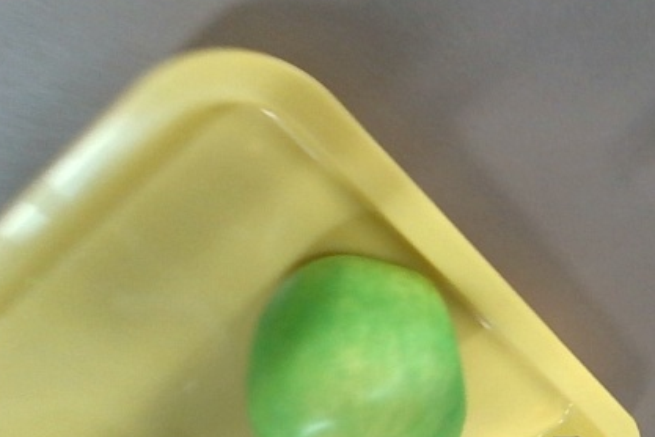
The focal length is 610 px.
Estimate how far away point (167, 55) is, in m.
0.190
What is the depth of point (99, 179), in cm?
18.1
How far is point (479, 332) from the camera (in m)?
0.258
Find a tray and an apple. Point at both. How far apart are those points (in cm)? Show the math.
Tray: at (96, 181), depth ~ 18.1 cm
Apple: at (357, 378), depth ~ 18.7 cm
Gap in the image plane ~ 9.8 cm
Depth gap = 18.7 - 18.1 = 0.6 cm
Distance = sqrt(gap in the image plane**2 + depth gap**2) = sqrt(9.8**2 + 0.6**2) = 9.8 cm
